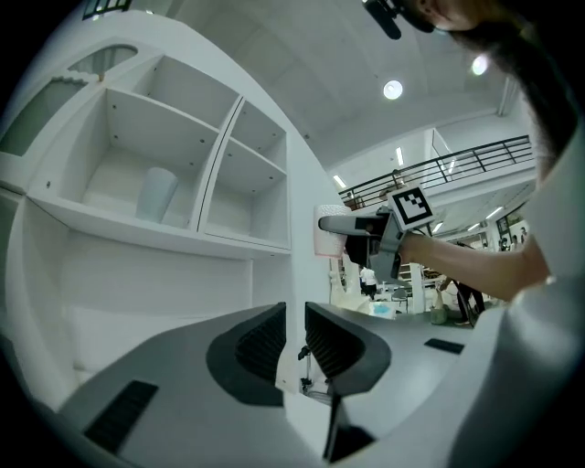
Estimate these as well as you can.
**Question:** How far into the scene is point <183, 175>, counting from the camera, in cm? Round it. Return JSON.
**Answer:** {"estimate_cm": 43}

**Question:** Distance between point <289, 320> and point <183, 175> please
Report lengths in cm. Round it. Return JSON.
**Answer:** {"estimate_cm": 65}

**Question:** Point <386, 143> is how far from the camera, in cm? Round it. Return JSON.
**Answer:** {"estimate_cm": 355}

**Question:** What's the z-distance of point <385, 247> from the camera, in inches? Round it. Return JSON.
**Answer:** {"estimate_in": 7}

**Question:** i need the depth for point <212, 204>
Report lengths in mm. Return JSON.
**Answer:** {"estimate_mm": 515}

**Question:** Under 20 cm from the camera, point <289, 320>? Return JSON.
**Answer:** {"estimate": false}

